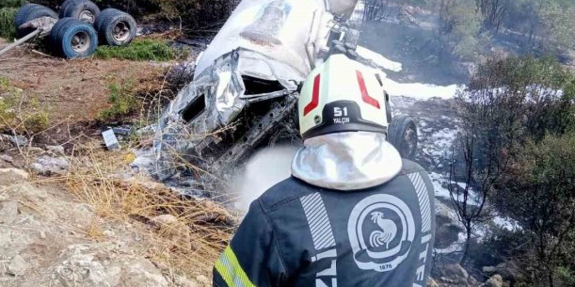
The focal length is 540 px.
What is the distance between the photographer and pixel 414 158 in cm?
815

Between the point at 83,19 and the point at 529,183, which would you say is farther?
the point at 83,19

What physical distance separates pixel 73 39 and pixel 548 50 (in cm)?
1206

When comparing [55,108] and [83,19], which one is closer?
[55,108]

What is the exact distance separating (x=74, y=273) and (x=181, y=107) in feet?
11.1

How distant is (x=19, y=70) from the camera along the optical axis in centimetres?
934

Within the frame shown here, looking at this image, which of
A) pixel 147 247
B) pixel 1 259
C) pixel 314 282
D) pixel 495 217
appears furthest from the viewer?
pixel 495 217

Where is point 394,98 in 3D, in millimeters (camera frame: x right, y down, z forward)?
(2202, -930, 11150)

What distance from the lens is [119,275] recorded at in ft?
10.6

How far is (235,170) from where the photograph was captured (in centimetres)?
597

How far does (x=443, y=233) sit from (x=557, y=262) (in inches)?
60.2

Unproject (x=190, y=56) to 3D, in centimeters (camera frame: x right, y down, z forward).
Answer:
(-195, -175, 1088)

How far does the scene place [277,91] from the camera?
6063mm

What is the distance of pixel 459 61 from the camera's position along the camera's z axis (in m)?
13.6

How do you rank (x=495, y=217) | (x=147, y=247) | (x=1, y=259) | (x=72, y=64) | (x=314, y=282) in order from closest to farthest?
(x=314, y=282)
(x=1, y=259)
(x=147, y=247)
(x=495, y=217)
(x=72, y=64)

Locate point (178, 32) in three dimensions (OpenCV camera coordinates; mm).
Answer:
(-2525, -2569, 12464)

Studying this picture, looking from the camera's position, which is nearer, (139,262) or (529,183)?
(139,262)

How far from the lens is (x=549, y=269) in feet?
20.8

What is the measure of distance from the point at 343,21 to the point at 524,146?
364cm

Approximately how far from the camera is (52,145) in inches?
274

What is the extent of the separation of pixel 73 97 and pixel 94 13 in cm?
343

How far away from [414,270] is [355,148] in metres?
0.47

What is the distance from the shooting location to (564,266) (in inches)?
247
